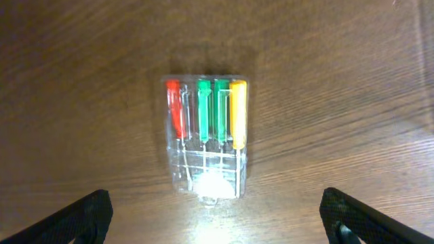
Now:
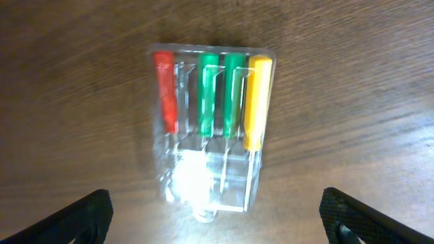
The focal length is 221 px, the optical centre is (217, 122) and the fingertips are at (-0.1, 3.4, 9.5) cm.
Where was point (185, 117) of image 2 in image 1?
[188, 127]
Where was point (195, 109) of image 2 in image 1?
[195, 120]
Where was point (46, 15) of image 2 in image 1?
[96, 59]
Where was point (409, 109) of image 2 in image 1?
[359, 115]
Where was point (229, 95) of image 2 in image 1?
[217, 110]
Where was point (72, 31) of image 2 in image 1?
[112, 68]
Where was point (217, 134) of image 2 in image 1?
[211, 138]
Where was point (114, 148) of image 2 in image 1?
[139, 151]
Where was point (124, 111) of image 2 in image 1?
[146, 123]
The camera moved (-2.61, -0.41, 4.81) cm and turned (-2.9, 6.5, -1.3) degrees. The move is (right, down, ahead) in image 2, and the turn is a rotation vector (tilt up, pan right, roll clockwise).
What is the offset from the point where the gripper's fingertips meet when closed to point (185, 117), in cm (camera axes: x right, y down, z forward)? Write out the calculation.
In image 1: (188, 127)
Lens distortion: small
Corrected for the turn = (188, 127) rotated by (2.9, -6.5, 1.3) degrees = (162, 115)
Shift in x = 162 − 185 = -23 px
Pixels from centre = 162 − 217 = -55 px
Depth = (focal length × move right − pixels from centre × move ahead) / shift = (221 × (-2.61) − (-55) × 4.81) / (-23) = (-576.81 − (-264.55)) / (-23) = -312.26 / (-23) = 13.6 cm
Right of the camera = (x − centre x) × depth / focal length = (185 − 217) × 13.6 / 221 = -2.0 cm
Down from the camera = (y − centre y) × depth / focal length = (117 − 122) × 13.6 / 221 = -0.3 cm
Offset = (right, down, depth) − fingertips = (-2.0, -0.3, 13.6) − (-0.1, 3.4, 9.5) = (-1.9, -3.7, 4.1) cm
Between the fingers? no
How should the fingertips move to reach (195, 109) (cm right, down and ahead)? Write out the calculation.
In image 1: (195, 120)
Lens distortion: small
Corrected for the turn = (195, 120) rotated by (2.9, -6.5, 1.3) degrees = (169, 108)
Shift in x = 169 − 195 = -26 px
Pixels from centre = 169 − 217 = -48 px
Depth = (focal length × move right − pixels from centre × move ahead) / shift = (221 × (-2.61) − (-48) × 4.81) / (-26) = (-576.81 − (-230.88)) / (-26) = -345.93 / (-26) = 13.3 cm
Right of the camera = (x − centre x) × depth / focal length = (195 − 217) × 13.3 / 221 = -1.3 cm
Down from the camera = (y − centre y) × depth / focal length = (109 − 122) × 13.3 / 221 = -0.8 cm
Offset = (right, down, depth) − fingertips = (-1.3, -0.8, 13.3) − (-0.1, 3.4, 9.5) = (-1.2, -4.2, 3.8) cm
Between the fingers? no
